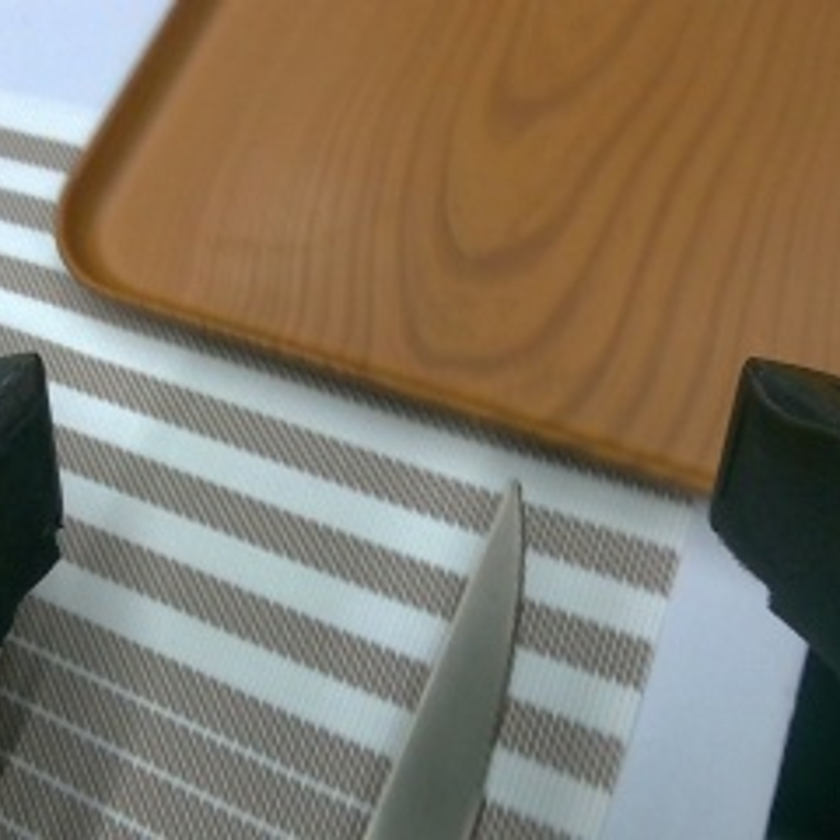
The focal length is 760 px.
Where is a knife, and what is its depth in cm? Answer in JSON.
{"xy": [456, 684], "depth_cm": 17.8}
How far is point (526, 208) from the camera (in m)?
0.22
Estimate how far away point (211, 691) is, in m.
0.19
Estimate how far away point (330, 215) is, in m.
0.23
